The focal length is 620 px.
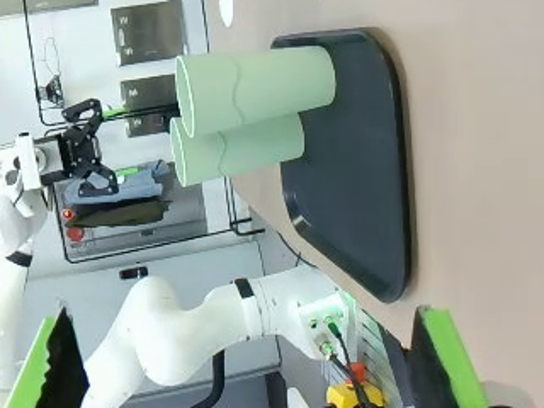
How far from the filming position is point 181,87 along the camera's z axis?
0.65 metres

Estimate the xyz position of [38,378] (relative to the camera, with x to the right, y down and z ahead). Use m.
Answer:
(-0.044, 0.034, 0.110)

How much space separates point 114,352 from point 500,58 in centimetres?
87.8

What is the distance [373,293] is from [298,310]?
497mm

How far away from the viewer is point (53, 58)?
4000 millimetres

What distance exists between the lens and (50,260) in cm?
430.4

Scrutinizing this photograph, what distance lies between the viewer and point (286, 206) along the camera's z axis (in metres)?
0.86

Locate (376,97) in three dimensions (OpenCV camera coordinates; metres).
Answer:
(0.096, -0.095, 0.549)

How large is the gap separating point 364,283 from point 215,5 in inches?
26.11

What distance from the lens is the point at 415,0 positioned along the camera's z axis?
46.2cm

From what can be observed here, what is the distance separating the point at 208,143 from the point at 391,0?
30.5cm

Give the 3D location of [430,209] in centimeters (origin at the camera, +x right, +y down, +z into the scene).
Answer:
(13.4, 0.6, 51.0)

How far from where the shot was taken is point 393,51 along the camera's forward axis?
51.6cm

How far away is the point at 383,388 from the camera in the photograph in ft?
3.44

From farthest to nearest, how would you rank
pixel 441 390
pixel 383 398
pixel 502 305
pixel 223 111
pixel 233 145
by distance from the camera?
pixel 383 398 > pixel 233 145 > pixel 223 111 > pixel 502 305 > pixel 441 390

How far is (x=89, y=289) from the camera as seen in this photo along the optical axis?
4.43 m

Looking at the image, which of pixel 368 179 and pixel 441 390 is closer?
pixel 441 390

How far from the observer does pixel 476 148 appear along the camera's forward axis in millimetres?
428

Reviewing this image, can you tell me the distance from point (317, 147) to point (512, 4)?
1.277 feet

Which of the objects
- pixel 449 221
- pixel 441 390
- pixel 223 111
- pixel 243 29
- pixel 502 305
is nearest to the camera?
pixel 441 390

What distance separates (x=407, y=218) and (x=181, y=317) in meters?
0.60

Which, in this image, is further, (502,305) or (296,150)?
(296,150)
